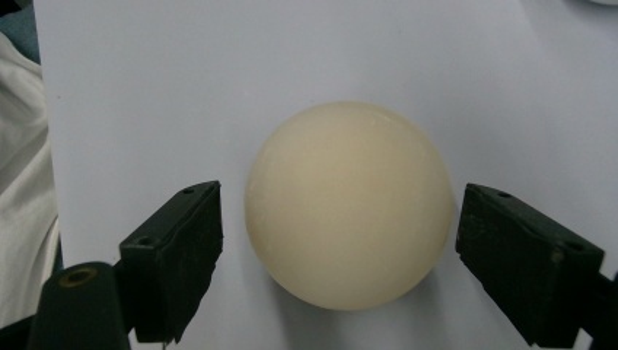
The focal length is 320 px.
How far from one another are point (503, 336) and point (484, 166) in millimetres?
64

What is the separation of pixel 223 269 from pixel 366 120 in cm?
8.2

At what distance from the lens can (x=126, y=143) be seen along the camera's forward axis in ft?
0.474

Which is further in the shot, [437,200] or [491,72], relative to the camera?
[491,72]

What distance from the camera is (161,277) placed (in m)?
0.064

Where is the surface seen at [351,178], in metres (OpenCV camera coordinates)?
(0.014, 0.001, 0.101)

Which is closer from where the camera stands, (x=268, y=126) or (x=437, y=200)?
(x=437, y=200)

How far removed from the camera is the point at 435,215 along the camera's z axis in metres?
0.096

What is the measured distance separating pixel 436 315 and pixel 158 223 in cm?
10.5

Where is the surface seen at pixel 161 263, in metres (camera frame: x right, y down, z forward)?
(-0.030, 0.018, 0.064)

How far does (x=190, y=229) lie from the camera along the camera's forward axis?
0.076 metres

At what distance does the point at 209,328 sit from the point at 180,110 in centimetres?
9.5

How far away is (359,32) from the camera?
0.481 ft

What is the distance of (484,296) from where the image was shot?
0.394ft

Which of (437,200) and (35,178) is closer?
(437,200)

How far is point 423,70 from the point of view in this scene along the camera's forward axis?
5.53 inches

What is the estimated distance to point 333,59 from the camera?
0.475 feet

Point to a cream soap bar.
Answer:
[347, 204]
